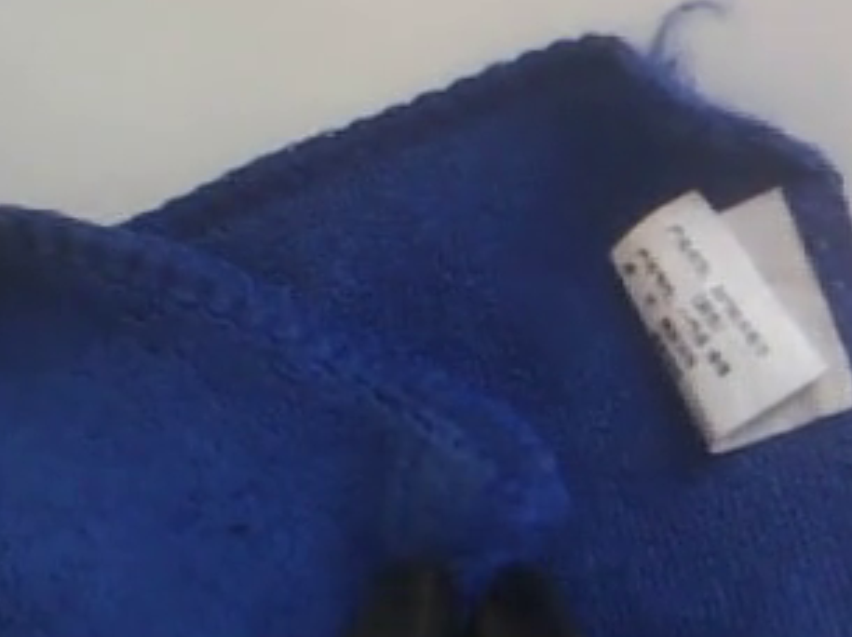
the small white care label tip-to-tip length = 2.5 centimetres
gripper opening for the small white care label = 1.4 centimetres
estimated depth of the small white care label = 14.9 centimetres
